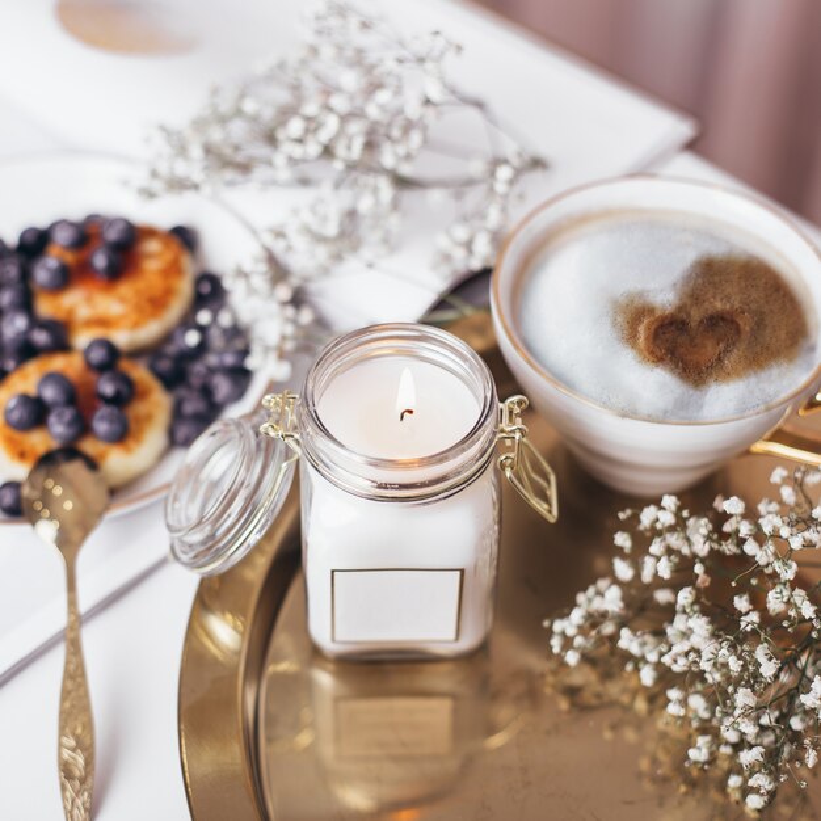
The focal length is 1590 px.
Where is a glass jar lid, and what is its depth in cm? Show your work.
Pixel: (227, 493)
Endpoints: (189, 568), (265, 413)
Span in pixels = √((265 - 189)² + (568 - 413)²) = 173 px
Physical span ≈ 6.4 cm
Depth = focal length · physical span / span in pixels = 1590 · 6.4 / 173 = 58.8 cm
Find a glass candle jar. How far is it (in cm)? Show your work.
Pixel: (374, 492)
Endpoints: (167, 516), (550, 471)
Span in pixels = √((550 - 167)² + (516 - 471)²) = 386 px
Physical span ≈ 13.7 cm
Depth = focal length · physical span / span in pixels = 1590 · 13.7 / 386 = 56.4 cm
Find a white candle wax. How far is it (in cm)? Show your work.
Pixel: (400, 539)
Endpoints: (398, 356), (400, 652)
Span in pixels = √((400 - 398)² + (652 - 356)²) = 296 px
Physical span ≈ 10.5 cm
Depth = focal length · physical span / span in pixels = 1590 · 10.5 / 296 = 56.4 cm
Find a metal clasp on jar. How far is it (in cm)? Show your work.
Pixel: (525, 460)
Endpoints: (502, 403), (551, 522)
Span in pixels = √((551 - 502)² + (522 - 403)²) = 129 px
Physical span ≈ 4.7 cm
Depth = focal length · physical span / span in pixels = 1590 · 4.7 / 129 = 57.9 cm
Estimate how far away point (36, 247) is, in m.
0.776
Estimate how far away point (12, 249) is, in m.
0.775
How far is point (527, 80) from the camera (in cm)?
85.4
